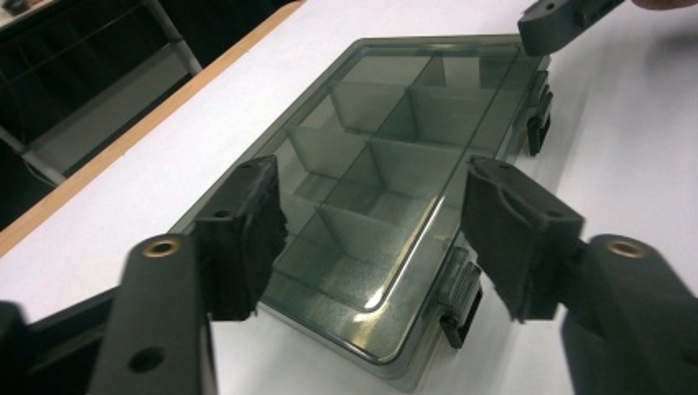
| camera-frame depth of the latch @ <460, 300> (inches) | 5.0 |
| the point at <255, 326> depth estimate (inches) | 7.2 |
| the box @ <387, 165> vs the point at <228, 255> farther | box @ <387, 165> |
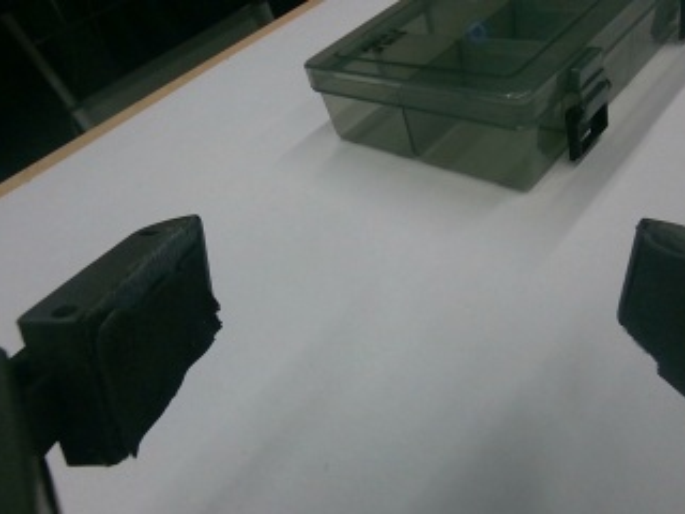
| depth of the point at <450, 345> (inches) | 6.0 |
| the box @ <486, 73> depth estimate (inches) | 7.1 |
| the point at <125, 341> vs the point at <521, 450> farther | point at <521, 450> |
